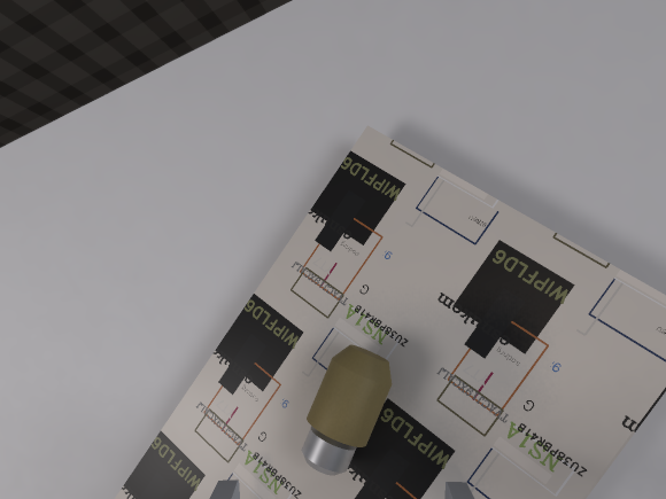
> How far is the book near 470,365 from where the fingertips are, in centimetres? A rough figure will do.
Around 7 cm to the book near 470,365.
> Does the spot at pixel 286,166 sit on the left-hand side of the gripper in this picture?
yes
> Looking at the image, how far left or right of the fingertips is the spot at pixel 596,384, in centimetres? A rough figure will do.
Approximately 9 cm right.
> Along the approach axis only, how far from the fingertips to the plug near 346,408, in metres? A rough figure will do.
About 0.02 m.
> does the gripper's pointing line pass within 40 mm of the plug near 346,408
yes
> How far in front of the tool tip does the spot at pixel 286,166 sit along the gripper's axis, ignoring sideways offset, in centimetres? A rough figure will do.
11 cm more.
